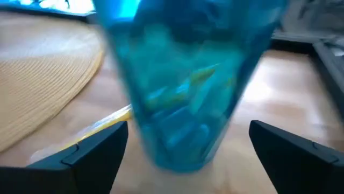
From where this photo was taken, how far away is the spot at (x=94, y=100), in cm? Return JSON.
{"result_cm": 18.1}

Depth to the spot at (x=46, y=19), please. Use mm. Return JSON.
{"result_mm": 374}

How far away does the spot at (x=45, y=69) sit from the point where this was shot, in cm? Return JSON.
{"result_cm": 22.2}

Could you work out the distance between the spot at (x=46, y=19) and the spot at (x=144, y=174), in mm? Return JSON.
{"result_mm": 422}

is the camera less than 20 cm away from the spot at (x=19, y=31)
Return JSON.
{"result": false}

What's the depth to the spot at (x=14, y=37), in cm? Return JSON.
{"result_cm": 30.2}

